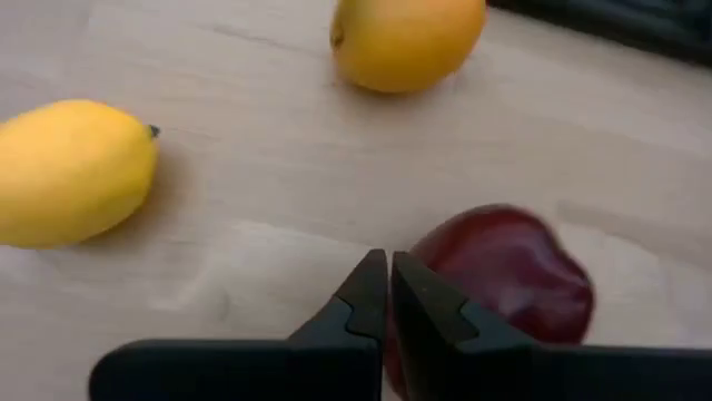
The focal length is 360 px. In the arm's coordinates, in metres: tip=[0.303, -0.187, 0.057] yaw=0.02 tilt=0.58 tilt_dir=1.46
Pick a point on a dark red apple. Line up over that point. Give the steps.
Dark red apple: at (506, 277)
Going straight down, the gripper lands at: (367, 270)
Error right in the picture ≈ 0.046 m
Error up in the picture ≈ -0.004 m
Picture right, in the arm's axes = (cos(yaw), sin(yaw)) = (cos(0.02), sin(0.02)) = (1.000, 0.020)
Picture up, in the arm's axes = (-sin(yaw), cos(yaw)) = (-0.020, 1.000)
Move = error right × picture right + error up × picture up = 0.046 × (1.000, 0.020) + (-0.004) × (-0.020, 1.000) = (0.046, -0.003) m
Target = tip + move = (0.303, -0.187) + (0.046, -0.003) = (0.349, -0.190) m
Distance to move = √(0.046² + (-0.003)²) = 0.046 m
Already lined up (within 0.02 m)? 0.046 ≥ 0.02, so no
